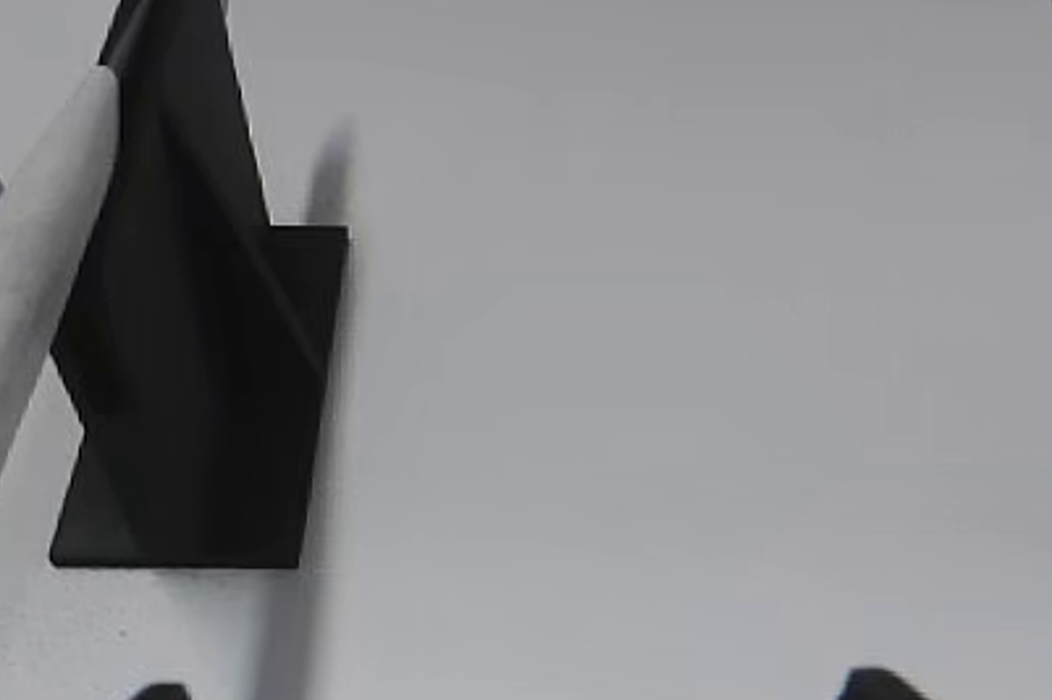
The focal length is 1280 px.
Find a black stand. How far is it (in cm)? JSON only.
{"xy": [198, 326], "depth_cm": 39.4}
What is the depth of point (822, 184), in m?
0.505
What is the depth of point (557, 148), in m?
0.521
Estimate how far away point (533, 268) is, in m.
0.481
